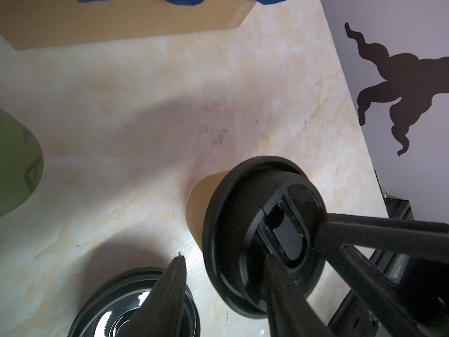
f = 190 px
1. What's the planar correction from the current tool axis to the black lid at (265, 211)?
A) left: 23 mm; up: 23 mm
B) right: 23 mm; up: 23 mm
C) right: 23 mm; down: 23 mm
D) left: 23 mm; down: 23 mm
B
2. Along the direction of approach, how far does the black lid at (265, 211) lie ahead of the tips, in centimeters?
1.4 cm
